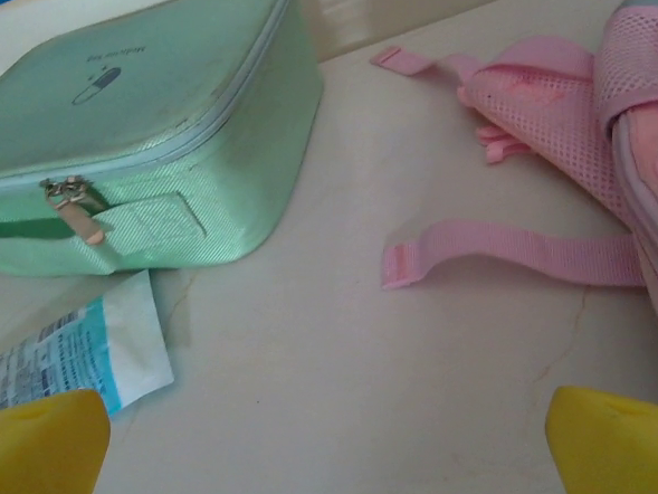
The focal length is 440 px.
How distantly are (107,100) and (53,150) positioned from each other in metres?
0.050

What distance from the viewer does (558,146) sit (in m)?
0.218

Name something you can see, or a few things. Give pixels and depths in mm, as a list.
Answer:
- pink strap (508, 255): 193 mm
- blue-and-white packet (72, 350): 231 mm

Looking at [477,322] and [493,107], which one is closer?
[477,322]

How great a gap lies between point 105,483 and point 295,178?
0.651 ft

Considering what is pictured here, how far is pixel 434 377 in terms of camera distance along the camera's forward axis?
0.182 m

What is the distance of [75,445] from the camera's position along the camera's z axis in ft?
0.272

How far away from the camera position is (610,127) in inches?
7.82

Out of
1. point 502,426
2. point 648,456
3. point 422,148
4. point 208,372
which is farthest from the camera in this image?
point 422,148

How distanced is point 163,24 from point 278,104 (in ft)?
0.425

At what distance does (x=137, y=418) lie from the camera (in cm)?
20.8

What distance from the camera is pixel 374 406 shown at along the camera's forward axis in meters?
0.181

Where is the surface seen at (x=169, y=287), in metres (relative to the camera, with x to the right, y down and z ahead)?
(-0.096, 0.025, 0.261)

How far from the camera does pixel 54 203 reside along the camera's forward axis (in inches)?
8.79

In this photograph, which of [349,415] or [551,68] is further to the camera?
[551,68]

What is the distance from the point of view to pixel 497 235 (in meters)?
0.200

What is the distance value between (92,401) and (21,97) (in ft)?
1.055

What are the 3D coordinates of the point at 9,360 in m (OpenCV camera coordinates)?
(-0.182, 0.065, 0.244)
